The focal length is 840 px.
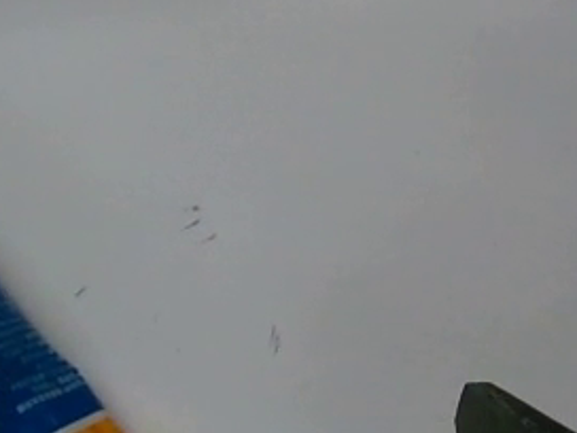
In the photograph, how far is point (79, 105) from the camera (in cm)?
54.2

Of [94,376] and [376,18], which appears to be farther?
[376,18]

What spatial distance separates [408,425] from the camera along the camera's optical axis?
0.487 m

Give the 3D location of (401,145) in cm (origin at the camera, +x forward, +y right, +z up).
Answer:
(57.8, 7.6, 4.8)

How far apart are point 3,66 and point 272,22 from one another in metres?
0.188

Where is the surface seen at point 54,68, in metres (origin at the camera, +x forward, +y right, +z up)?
(0.551, -0.155, 0.096)

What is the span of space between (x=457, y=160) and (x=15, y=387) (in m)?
0.331

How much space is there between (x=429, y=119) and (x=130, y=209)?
0.719 ft

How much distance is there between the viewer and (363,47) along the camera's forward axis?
0.610m

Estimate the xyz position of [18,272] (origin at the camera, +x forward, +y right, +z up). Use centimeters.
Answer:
(48.2, -15.9, -3.3)

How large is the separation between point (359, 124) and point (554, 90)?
15.7cm

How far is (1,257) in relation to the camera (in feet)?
1.588

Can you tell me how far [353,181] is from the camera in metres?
0.557

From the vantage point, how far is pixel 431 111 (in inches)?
23.50

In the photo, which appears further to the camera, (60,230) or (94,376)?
(60,230)

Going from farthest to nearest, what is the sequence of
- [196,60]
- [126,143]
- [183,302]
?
1. [196,60]
2. [126,143]
3. [183,302]

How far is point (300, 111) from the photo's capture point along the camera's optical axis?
0.574 metres

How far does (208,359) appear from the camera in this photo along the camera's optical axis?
48.1 cm

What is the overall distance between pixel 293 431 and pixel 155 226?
0.495ft

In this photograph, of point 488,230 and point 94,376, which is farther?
point 488,230

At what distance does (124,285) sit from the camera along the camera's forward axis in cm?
49.2

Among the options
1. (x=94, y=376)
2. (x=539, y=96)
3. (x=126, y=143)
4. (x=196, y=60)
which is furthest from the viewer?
(x=539, y=96)

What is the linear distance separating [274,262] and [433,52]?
213 millimetres
